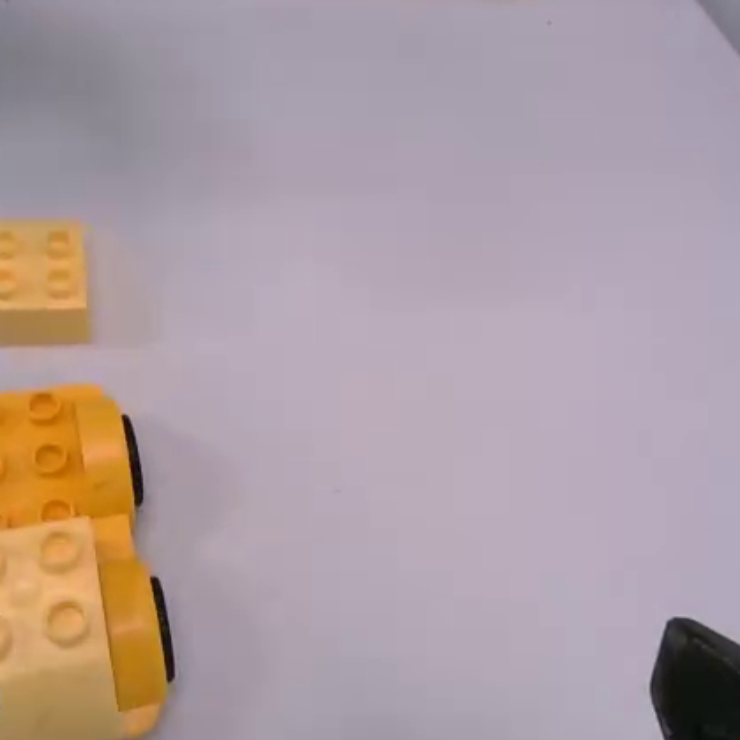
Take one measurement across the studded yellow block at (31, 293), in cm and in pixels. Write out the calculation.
Actual size ~ 4.0 cm
Endpoints: (30, 222), (33, 343)
Size in pixels = sqrt((33 - 30)**2 + (343 - 222)**2) = 121 px
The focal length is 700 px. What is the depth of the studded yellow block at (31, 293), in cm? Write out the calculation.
Depth = focal length * actual size / size in pixels = 700 * 4.0 / 121 = 23.1 cm
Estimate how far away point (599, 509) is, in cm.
24.3
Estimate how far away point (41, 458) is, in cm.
18.5
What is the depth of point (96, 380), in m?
0.224
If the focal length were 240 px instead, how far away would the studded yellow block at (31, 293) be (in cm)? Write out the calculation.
Depth = focal length * actual size / size in pixels = 240 * 4.0 / 121 = 7.9 cm
